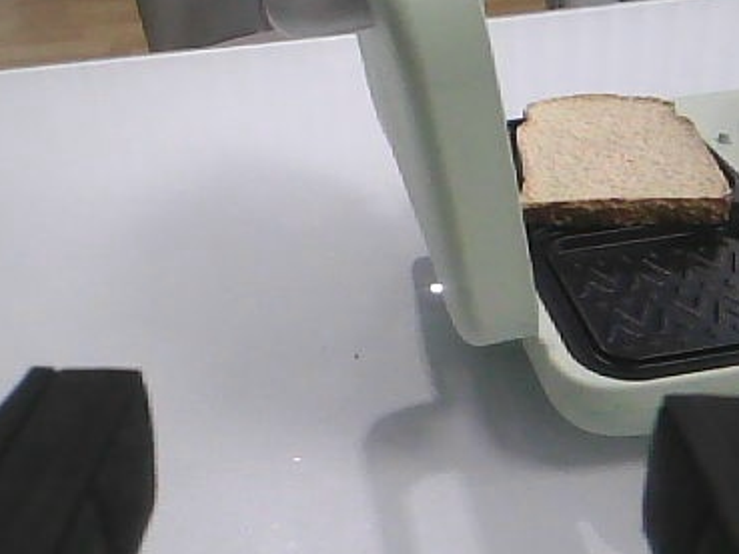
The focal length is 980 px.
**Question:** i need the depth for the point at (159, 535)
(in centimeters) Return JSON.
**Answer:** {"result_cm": 43.7}

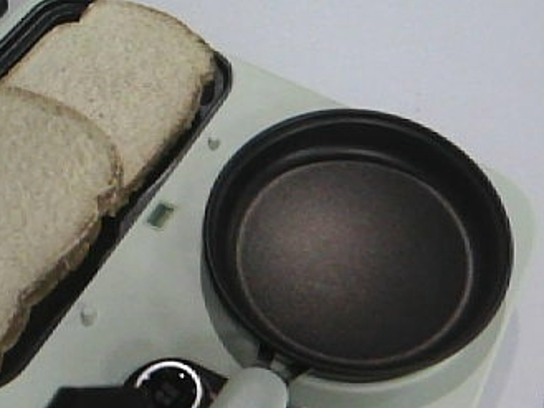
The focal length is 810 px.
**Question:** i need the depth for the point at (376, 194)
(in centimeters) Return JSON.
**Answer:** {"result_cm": 45.8}

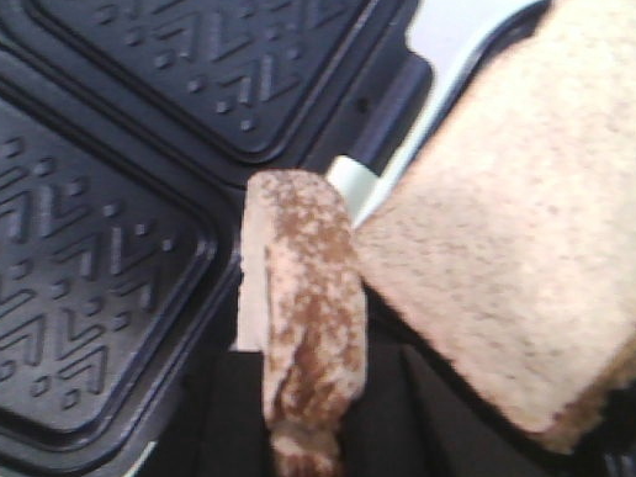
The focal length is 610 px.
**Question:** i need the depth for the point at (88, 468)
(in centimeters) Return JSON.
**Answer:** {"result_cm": 21.8}

